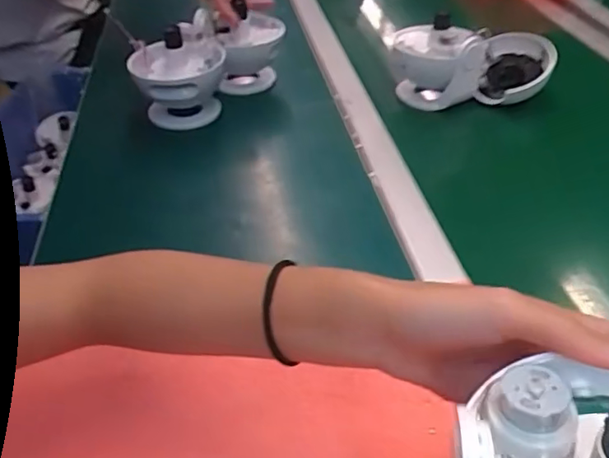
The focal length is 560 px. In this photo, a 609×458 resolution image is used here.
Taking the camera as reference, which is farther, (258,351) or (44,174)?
(44,174)

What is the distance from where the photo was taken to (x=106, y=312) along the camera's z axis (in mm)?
351

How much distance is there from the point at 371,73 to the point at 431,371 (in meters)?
0.774

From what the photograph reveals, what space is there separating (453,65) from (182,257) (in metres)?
0.503

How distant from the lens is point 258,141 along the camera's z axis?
0.717m

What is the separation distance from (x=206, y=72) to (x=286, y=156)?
13.9cm

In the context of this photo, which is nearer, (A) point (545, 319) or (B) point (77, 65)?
(A) point (545, 319)

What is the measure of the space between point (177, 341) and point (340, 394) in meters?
0.128

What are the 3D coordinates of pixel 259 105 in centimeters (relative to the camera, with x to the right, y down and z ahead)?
(-6.3, -17.3, 79.2)

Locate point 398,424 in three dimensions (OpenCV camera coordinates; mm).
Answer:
(64, 133, 385)

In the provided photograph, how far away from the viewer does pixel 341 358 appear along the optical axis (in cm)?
29.6

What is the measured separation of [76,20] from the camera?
1235 mm

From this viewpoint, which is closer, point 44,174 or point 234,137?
point 234,137

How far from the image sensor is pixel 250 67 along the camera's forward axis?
2.617ft

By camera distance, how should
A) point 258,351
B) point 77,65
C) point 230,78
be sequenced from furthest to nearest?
1. point 77,65
2. point 230,78
3. point 258,351

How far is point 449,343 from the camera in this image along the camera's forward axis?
0.861 ft

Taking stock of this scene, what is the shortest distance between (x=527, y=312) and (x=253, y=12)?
2.229 ft

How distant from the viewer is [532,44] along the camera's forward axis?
768 millimetres

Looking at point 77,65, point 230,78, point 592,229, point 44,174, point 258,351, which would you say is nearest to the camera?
point 258,351

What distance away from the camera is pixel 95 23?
1275mm

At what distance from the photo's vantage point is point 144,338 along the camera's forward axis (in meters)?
0.352

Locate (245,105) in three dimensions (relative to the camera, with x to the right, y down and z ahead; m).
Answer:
(-0.082, -0.173, 0.791)

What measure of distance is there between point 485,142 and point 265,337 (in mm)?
724
